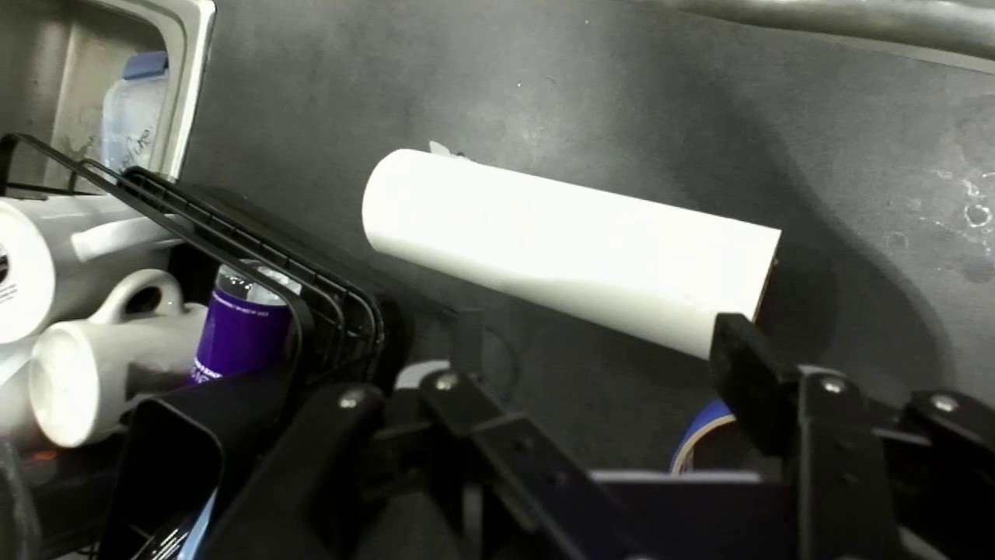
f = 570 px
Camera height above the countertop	0.322m
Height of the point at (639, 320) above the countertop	0.066m
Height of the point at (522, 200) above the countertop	0.067m
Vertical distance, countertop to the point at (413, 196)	0.070m
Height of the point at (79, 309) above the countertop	0.125m
